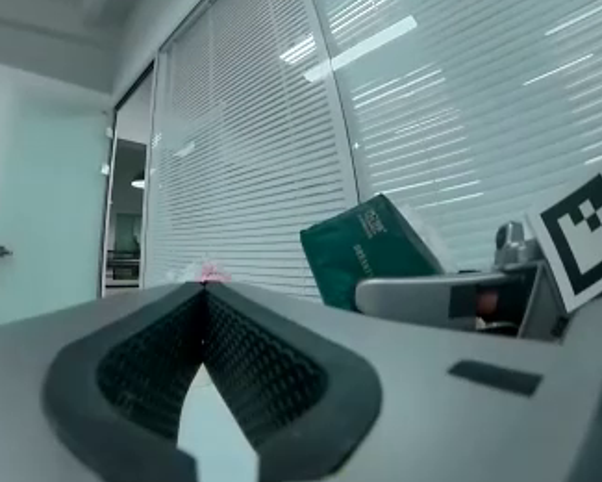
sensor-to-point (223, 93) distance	0.98 m
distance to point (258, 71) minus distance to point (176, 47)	-0.38 m
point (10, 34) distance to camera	1.07 m
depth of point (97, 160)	1.82 m
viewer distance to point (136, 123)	2.18 m
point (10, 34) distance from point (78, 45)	0.69 m
